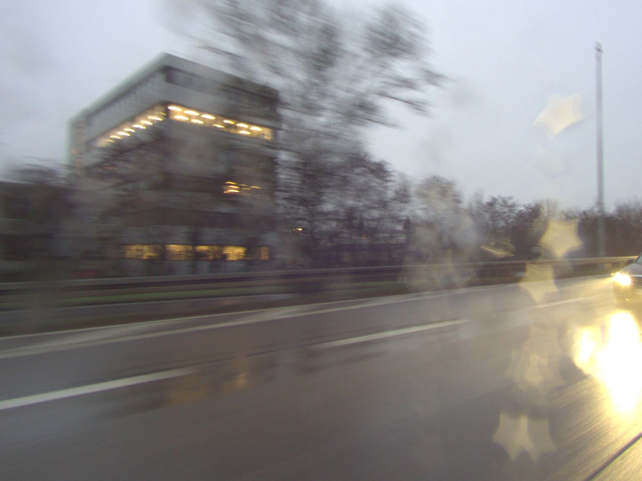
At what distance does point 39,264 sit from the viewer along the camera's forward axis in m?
25.1

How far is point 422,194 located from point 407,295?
31751 millimetres

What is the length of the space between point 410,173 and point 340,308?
3788 cm

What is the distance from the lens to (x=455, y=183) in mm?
42986

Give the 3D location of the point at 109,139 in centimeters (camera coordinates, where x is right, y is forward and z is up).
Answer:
(-1414, 3142, 658)

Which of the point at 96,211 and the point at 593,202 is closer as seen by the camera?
the point at 96,211

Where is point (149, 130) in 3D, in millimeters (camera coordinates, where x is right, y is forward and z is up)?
(-4913, 13371, 3076)

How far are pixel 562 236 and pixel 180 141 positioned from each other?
207 feet

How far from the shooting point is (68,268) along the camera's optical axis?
81.6 ft

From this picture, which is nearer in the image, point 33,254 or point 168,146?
point 168,146

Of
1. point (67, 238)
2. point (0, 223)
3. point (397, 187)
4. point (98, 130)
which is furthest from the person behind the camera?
point (98, 130)

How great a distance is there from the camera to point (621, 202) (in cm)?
3417

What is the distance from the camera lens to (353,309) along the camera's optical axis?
9653 millimetres

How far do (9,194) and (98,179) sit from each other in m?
4.21

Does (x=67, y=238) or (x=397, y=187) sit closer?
(x=67, y=238)

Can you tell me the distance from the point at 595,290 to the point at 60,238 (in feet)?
83.8

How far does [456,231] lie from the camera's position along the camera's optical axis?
47.8 m

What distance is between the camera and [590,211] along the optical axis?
31.7 meters

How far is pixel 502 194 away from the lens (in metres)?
55.2

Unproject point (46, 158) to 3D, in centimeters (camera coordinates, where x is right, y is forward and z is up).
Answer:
(-1582, 2740, 457)

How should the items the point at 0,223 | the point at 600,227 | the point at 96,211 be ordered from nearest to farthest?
the point at 0,223 → the point at 96,211 → the point at 600,227

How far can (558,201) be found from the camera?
61.1 meters

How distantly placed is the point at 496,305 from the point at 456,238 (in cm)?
3990
